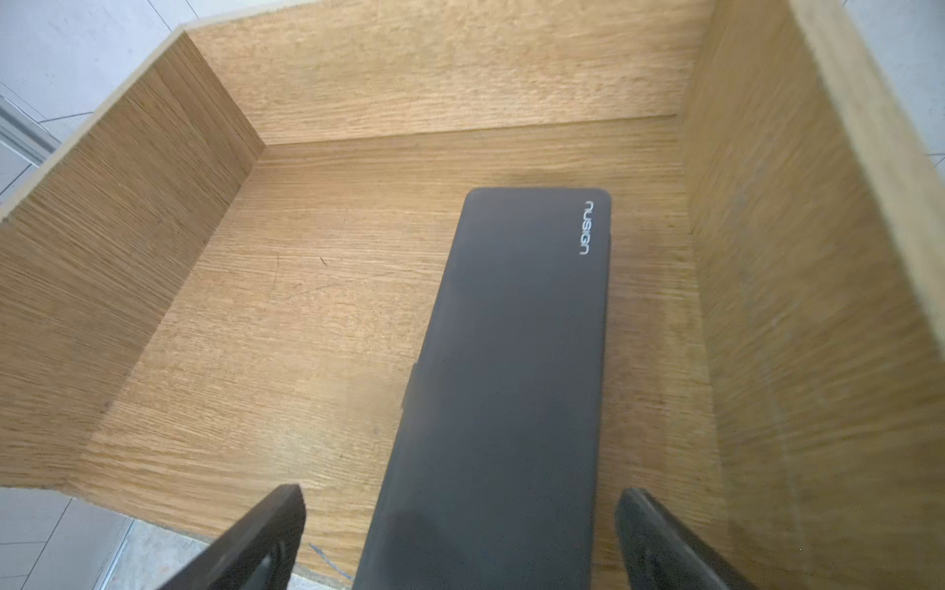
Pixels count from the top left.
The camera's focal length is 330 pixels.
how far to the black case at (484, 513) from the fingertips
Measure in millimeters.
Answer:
14 mm
